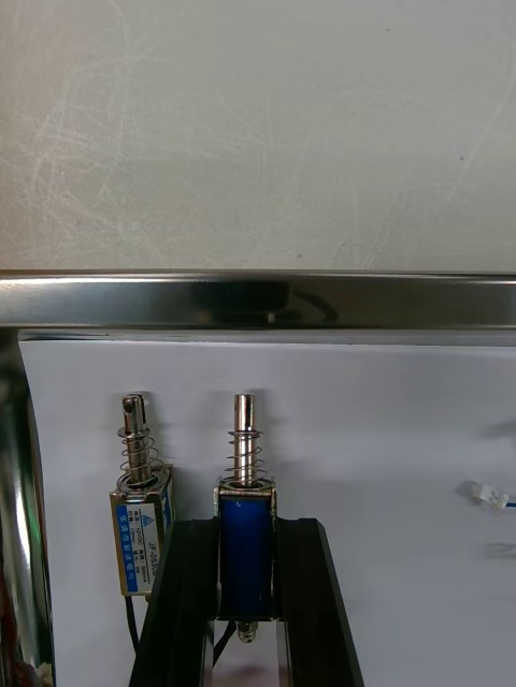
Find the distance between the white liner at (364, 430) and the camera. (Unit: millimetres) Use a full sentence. The white liner at (364, 430) appears at a camera distance of 122 millimetres.
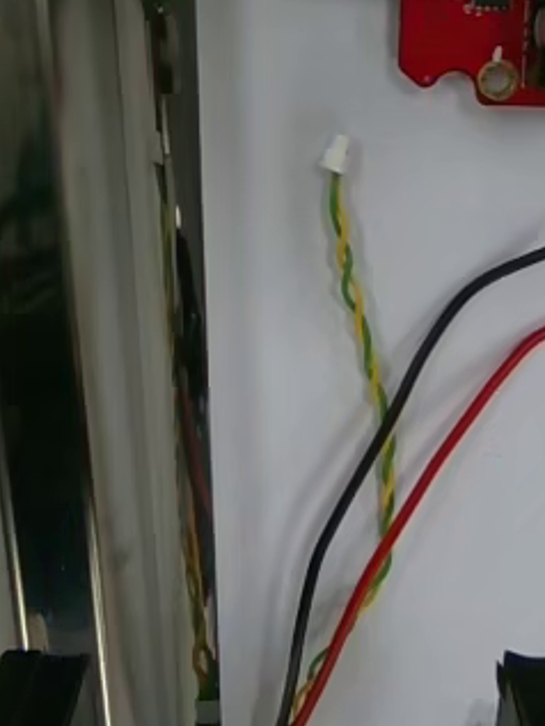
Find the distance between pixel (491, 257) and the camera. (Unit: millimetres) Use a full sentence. Pixel (491, 257) appears at a camera distance of 143 millimetres.
